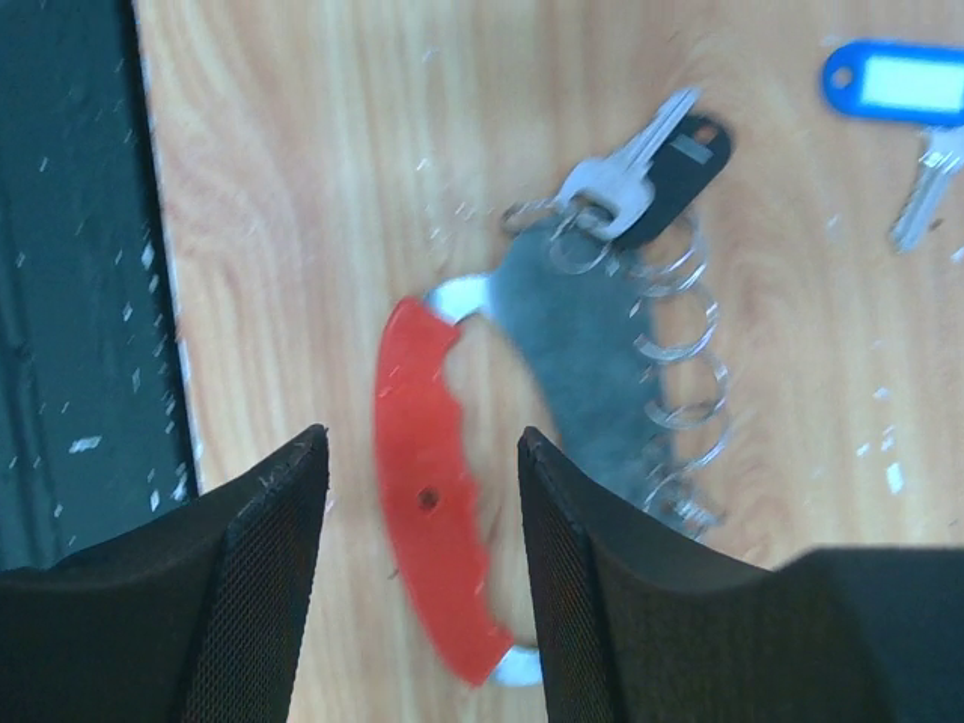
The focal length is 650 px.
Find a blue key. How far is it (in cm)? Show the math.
Location: (898, 82)
Edge pixels: (904, 120), (911, 42)
Size in the image = √((911 − 904)² + (120 − 42)²) = 78 px
Physical size ≈ 2.3 cm
Depth = focal length × physical size / size in the image = 650 × 2.3 / 78 = 19.2 cm
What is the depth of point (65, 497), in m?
0.195
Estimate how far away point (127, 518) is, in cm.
19.6
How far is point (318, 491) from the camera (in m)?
0.133
